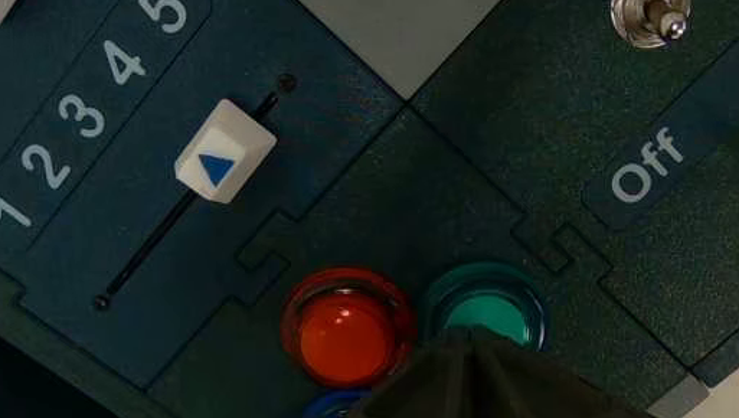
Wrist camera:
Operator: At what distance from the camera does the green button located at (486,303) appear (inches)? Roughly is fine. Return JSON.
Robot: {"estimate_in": 6}
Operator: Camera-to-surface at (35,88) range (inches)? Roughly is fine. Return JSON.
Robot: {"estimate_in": 5}
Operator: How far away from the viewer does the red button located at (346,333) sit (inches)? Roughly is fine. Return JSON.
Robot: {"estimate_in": 6}
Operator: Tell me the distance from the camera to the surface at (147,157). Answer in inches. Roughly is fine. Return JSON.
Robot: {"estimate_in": 6}
